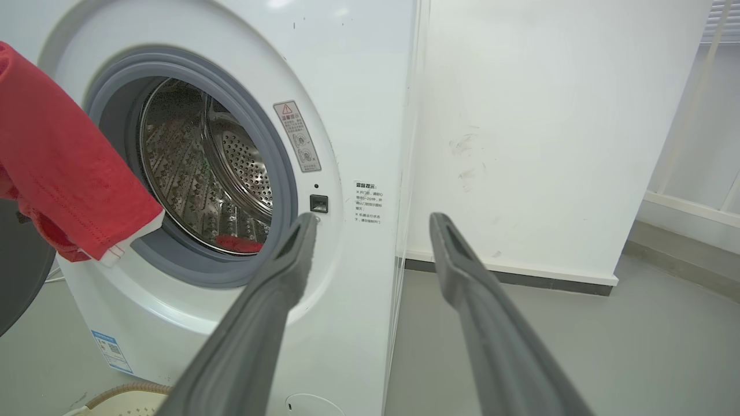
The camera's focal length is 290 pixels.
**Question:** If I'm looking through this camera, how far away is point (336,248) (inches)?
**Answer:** approximately 14.1 inches

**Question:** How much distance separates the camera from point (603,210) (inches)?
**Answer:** approximately 32.7 inches

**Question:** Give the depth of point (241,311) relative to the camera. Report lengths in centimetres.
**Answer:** approximately 6.9 centimetres

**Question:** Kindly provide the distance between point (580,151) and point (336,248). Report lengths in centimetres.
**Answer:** approximately 79.6 centimetres

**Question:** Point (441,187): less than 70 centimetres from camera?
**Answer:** no

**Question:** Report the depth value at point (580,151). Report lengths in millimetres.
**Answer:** approximately 789 millimetres

